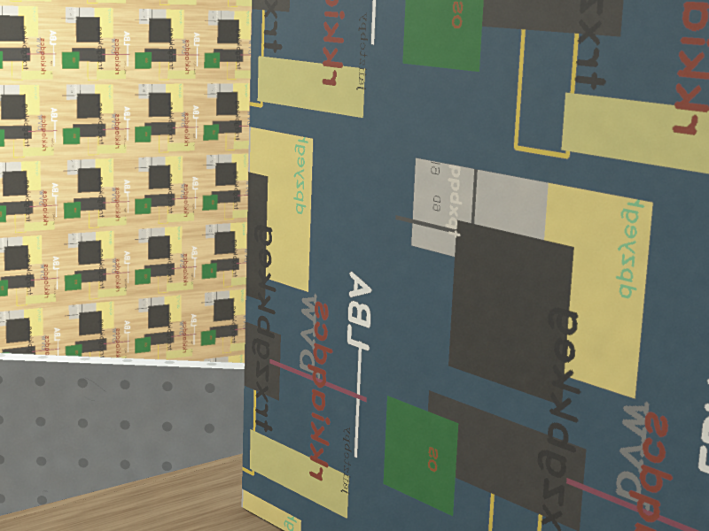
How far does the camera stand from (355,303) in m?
0.364

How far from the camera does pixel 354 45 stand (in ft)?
1.151

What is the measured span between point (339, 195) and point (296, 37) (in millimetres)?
48

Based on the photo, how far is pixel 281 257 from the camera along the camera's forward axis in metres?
0.387

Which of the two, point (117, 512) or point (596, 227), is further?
point (117, 512)

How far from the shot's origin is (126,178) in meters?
2.799

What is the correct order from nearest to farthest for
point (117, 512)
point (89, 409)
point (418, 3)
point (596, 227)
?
point (596, 227) → point (418, 3) → point (117, 512) → point (89, 409)

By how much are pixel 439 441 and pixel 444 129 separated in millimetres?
84

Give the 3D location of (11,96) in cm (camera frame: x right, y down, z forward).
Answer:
(-70.6, -35.0, 264.0)

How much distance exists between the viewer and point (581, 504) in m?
0.309

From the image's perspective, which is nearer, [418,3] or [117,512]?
[418,3]

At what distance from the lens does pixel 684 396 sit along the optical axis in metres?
0.283

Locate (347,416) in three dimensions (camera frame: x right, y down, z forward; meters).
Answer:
(-0.002, 0.044, 0.372)

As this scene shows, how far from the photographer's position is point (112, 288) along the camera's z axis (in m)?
2.838

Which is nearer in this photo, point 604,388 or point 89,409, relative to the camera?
point 604,388

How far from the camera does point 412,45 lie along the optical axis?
1.096 ft

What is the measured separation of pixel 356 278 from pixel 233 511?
103 mm

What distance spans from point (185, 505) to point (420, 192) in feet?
0.484

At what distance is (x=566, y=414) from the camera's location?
0.309 metres

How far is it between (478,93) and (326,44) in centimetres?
6.0

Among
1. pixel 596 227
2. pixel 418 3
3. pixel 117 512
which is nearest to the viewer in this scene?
pixel 596 227

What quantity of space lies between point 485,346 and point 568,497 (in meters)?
0.043

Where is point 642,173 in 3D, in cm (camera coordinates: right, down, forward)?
(6.4, -2.1, 28.4)
